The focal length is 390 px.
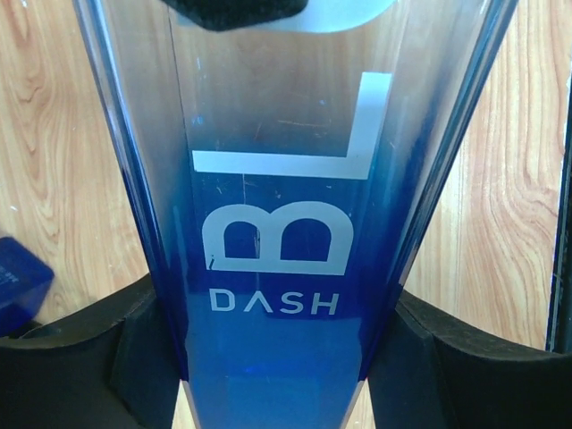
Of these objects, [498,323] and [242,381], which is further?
[498,323]

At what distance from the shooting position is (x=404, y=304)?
99 mm

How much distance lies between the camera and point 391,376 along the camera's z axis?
0.335 feet

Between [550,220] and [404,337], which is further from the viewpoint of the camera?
[550,220]

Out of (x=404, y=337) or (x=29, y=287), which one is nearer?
(x=404, y=337)

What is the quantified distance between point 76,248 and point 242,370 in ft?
0.901

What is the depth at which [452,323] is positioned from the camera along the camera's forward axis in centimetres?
8.8

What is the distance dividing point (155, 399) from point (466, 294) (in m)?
0.212

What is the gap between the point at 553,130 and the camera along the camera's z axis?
0.215 metres

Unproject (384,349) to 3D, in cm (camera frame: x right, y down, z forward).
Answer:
(2.8, 3.8, 10.8)

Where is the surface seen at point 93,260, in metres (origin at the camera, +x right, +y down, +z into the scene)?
(-0.162, 0.039, 0.320)

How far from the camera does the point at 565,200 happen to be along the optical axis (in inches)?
8.72

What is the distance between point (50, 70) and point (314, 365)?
30.2 cm

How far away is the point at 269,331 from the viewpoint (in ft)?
0.298

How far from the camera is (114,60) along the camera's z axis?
0.172 ft

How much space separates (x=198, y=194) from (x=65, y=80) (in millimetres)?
283

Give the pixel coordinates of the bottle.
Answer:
[277,222]

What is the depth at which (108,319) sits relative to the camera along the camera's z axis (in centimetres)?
8.3
